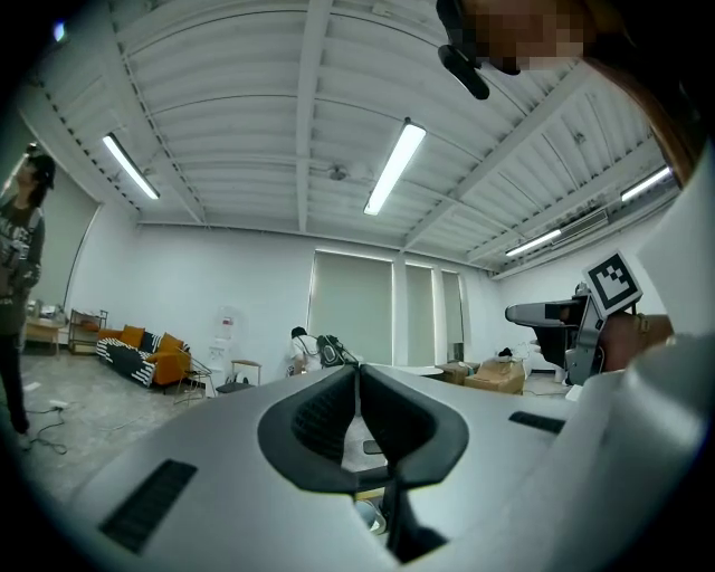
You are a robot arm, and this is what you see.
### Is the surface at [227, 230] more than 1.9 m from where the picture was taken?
Yes.

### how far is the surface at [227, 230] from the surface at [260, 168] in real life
About 1.9 m.

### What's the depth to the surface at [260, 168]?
About 1.9 m.

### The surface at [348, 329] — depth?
About 3.3 m.

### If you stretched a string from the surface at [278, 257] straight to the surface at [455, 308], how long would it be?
About 4.5 m.

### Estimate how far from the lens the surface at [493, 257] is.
About 4.1 m.

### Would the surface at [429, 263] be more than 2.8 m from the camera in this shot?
Yes.

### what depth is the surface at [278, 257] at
About 3.2 m.

